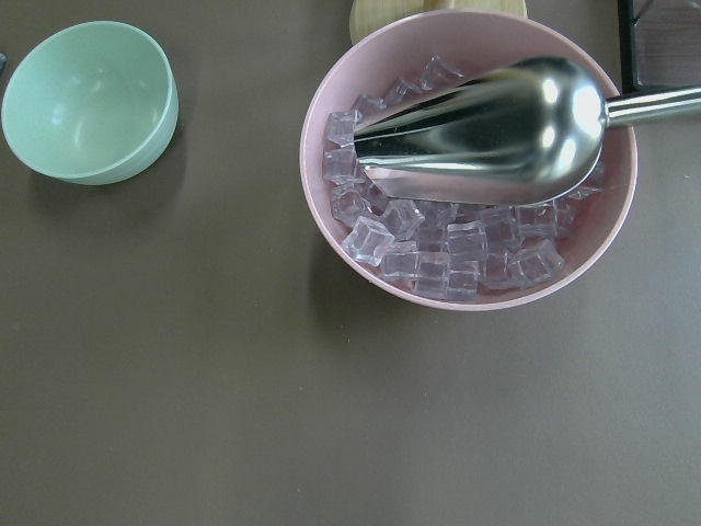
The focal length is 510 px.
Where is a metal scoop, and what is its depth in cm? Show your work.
Position in the image: (515, 136)
Endpoints: (506, 68), (559, 196)
Size in the image = √((559 - 506)² + (196 - 68)²) = 139 px
Physical size ≈ 8.1 cm
Depth = focal length · physical size / size in the image = 510 · 8.1 / 139 = 29.7 cm
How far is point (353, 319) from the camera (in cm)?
37.7
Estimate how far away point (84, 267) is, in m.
0.405
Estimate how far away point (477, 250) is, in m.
0.329
